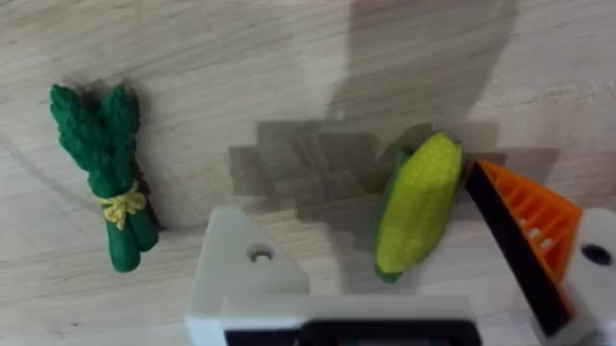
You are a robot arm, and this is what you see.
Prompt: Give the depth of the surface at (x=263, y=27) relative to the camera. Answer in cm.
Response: 16.5cm

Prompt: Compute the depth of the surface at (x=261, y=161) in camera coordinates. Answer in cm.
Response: 19.7cm

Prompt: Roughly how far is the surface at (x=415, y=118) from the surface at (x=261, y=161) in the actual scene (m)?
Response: 0.087m

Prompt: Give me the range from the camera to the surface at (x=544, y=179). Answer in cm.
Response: 20.2cm

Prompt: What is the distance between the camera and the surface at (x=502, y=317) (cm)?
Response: 25.7cm

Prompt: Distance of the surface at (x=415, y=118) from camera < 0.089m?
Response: no

